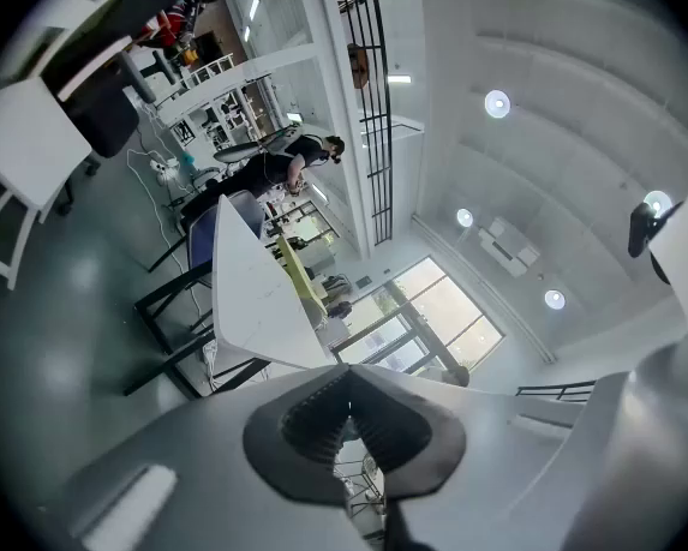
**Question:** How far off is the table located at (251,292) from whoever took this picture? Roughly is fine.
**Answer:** 0.5 m

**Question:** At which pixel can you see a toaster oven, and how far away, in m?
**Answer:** This image doesn't seem to have a toaster oven in it.

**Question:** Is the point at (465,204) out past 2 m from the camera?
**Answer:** Yes

